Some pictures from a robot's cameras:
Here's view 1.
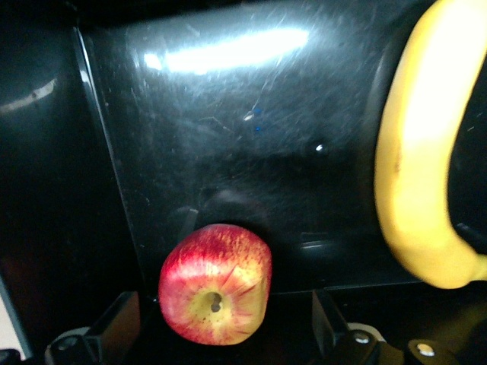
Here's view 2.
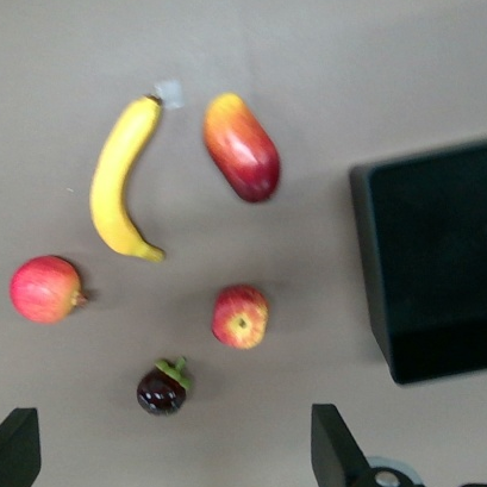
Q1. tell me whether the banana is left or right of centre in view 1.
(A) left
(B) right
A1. B

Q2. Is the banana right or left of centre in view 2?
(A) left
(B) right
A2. A

